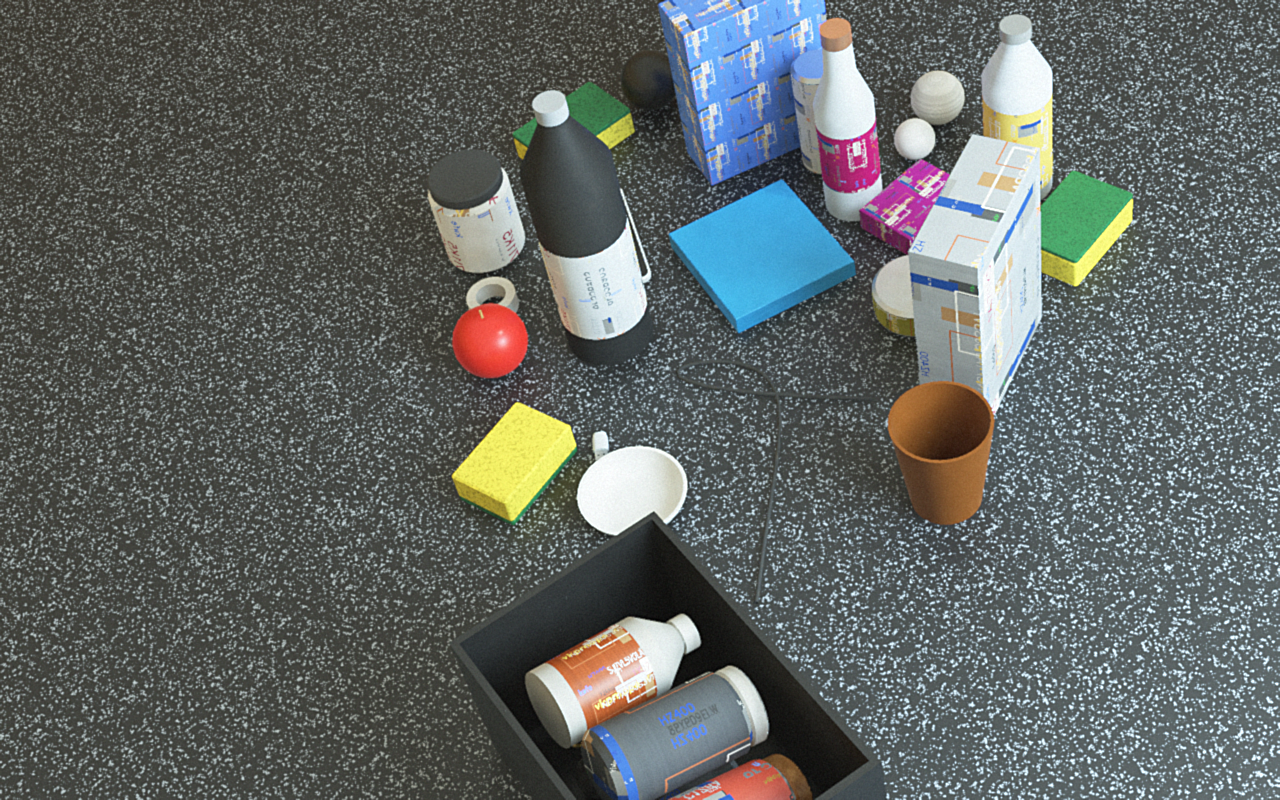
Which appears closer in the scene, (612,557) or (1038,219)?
(612,557)

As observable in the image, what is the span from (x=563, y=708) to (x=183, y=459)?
63.5 centimetres

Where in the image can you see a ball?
(937,97)

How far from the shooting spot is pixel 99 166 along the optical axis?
2.26 metres

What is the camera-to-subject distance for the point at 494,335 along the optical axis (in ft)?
6.21

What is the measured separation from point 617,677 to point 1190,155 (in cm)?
88.8

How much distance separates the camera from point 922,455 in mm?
1755

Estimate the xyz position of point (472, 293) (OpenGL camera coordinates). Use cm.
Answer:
(-17.4, 11.0, -199.9)

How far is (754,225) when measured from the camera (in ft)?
6.53

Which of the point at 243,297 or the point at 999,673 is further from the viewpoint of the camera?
the point at 243,297

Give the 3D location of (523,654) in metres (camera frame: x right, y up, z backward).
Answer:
(-0.096, -0.210, -1.593)

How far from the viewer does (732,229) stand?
6.537 ft

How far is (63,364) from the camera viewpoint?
205.9 centimetres

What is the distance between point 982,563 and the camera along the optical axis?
170.4cm

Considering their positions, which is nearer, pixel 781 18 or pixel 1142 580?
pixel 1142 580

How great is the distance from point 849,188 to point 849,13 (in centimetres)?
34.0

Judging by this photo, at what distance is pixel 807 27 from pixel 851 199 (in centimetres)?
18.2

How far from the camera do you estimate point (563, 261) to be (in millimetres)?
1820
